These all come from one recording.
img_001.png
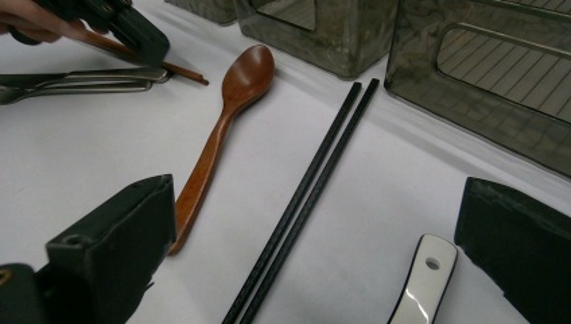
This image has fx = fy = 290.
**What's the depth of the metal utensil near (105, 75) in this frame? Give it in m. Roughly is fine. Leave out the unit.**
0.28

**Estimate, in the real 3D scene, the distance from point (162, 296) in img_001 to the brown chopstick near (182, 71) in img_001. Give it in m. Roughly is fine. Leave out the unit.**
0.20

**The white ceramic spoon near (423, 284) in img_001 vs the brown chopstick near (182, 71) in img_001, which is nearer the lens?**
white ceramic spoon

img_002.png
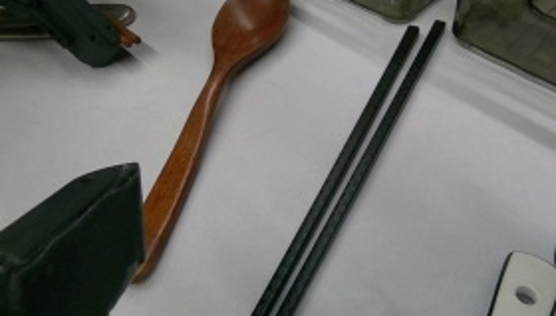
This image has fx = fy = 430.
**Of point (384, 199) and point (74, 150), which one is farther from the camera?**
point (74, 150)

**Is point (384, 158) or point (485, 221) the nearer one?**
point (485, 221)

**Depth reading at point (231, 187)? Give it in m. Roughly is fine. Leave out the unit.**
0.18

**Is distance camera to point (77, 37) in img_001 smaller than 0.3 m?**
yes

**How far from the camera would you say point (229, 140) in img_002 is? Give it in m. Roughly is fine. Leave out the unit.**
0.20

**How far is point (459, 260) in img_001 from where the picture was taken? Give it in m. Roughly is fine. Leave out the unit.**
0.14

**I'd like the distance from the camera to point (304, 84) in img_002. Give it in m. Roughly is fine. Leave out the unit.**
0.21

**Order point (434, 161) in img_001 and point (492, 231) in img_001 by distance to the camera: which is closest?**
point (492, 231) in img_001

